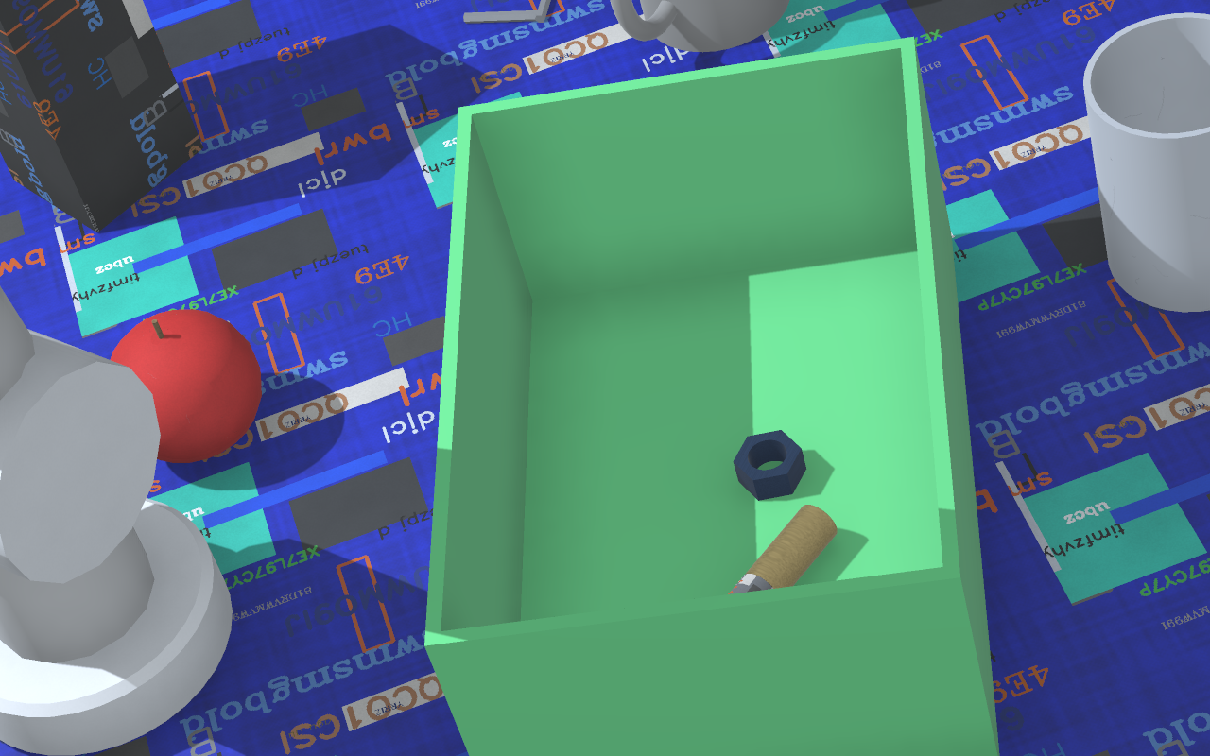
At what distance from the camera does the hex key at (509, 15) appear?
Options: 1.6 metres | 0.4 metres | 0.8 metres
1.6 metres

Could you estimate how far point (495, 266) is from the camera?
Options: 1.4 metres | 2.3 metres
1.4 metres

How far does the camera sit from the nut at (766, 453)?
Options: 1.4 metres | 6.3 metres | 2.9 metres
1.4 metres

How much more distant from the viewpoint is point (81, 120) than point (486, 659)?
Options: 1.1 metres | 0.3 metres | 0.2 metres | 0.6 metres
0.3 metres

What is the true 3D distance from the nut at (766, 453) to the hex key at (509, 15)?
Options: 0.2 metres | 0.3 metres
0.3 metres

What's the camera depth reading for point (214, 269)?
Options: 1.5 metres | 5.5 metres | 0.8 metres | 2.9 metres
1.5 metres

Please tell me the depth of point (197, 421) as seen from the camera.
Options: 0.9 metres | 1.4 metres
1.4 metres

